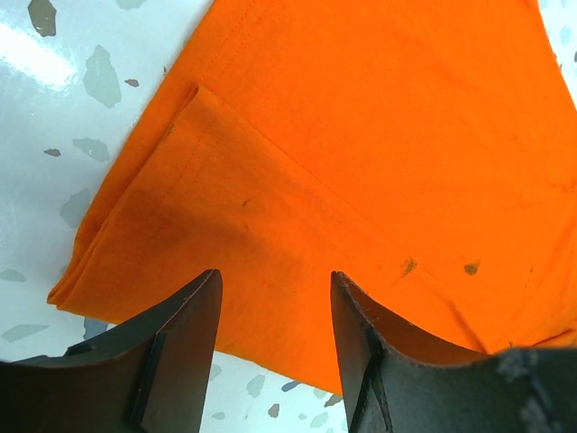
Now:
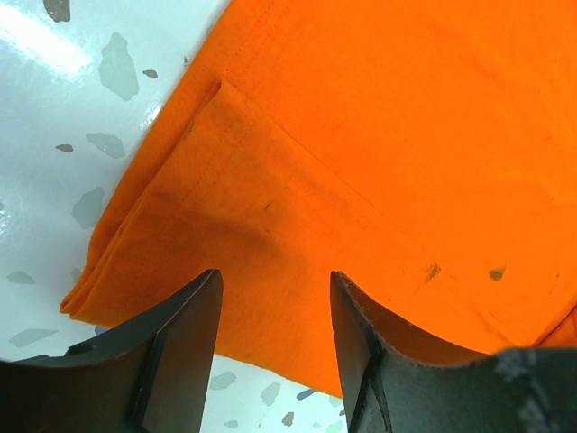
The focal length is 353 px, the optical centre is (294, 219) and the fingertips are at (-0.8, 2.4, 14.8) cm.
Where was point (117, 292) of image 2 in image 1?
[102, 283]
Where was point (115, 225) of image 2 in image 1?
[100, 221]
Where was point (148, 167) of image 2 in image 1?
[130, 167]
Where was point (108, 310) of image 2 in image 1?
[94, 301]
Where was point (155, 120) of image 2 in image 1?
[137, 124]
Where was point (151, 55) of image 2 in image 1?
[132, 65]
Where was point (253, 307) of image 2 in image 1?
[234, 300]
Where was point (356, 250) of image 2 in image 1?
[333, 245]
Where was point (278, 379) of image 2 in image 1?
[262, 371]
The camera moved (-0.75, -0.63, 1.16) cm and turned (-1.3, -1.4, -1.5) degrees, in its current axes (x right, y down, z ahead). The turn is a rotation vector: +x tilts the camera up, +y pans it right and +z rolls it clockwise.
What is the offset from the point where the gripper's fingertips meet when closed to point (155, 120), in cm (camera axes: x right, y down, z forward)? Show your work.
Match in image 1: (137, 124)
Lens distortion: small
With the camera's turn undone = (137, 124) rotated by (1.3, 1.4, 1.5) degrees = (149, 112)
Parallax in y = 112 − 120 = -8 px, too small to triangulate
Estimated depth ≈ 13.9 cm
Right of the camera = (x − centre x) × depth / focal length = (155 − 294) × 13.9 / 353 = -5.5 cm
Down from the camera = (y − centre y) × depth / focal length = (120 − 219) × 13.9 / 353 = -3.9 cm
Offset = (right, down, depth) − fingertips = (-5.5, -3.9, 13.9) − (-0.8, 2.4, 14.8) = (-4.7, -6.3, -0.9) cm
Would closing now pinch that exact spot? no
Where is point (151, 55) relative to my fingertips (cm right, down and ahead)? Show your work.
Match in image 1: (132, 65)
Lens distortion: small
With the camera's turn undone = (132, 65) rotated by (1.3, 1.4, 1.5) degrees = (145, 53)
Parallax in x = 145 − 151 = -6 px, too small to triangulate
Estimated depth ≈ 13.3 cm
Right of the camera ≈ -5.5 cm
Down from the camera ≈ -6.3 cm
Offset = (right, down, depth) − fingertips = (-5.5, -6.3, 13.3) − (-0.8, 2.4, 14.8) = (-4.7, -8.7, -1.5) cm
Would closing now pinch that exact spot? no
